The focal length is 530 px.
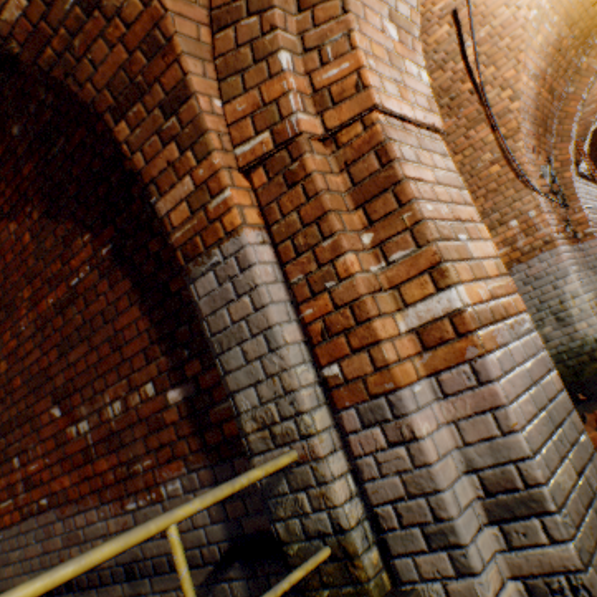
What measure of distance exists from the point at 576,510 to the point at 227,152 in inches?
78.8

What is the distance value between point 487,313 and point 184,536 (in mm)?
2086

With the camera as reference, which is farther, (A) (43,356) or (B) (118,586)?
(A) (43,356)

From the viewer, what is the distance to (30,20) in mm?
2646

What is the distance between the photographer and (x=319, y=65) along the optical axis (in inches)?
88.2

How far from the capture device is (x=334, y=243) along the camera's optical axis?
7.04ft

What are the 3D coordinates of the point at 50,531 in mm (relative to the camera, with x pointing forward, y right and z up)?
(4097, -1746, -1619)

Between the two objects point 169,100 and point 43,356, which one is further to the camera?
point 43,356

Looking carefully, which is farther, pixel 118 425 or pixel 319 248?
pixel 118 425

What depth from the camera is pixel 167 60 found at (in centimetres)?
239

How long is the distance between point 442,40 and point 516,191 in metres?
2.16

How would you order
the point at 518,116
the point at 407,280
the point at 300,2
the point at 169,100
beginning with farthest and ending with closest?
the point at 518,116, the point at 169,100, the point at 300,2, the point at 407,280

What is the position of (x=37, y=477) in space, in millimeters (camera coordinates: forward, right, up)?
(4181, -1898, -1272)

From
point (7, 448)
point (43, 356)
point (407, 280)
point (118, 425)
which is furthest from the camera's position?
point (7, 448)

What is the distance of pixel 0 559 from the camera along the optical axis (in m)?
4.66

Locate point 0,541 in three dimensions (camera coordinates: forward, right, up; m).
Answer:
(4.65, -2.36, -1.90)

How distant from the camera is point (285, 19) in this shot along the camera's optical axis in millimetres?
2249

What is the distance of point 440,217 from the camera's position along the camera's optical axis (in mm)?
2181

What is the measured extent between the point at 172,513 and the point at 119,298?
5.99 ft

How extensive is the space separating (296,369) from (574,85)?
7.19 metres

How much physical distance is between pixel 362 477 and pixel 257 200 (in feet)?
4.10

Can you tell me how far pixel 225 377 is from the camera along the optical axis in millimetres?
2493

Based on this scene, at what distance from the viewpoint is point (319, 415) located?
88.2 inches
